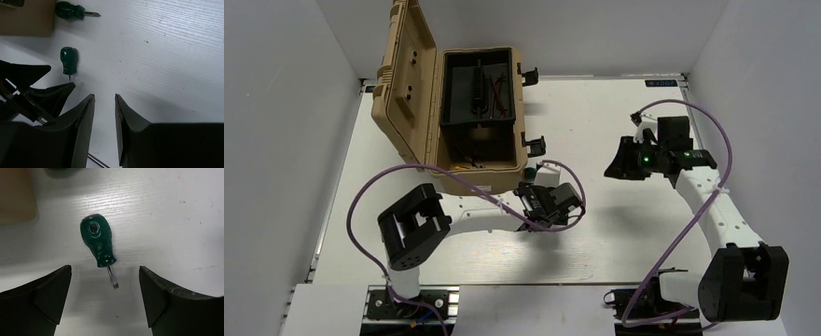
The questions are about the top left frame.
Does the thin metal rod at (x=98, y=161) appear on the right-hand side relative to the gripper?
no
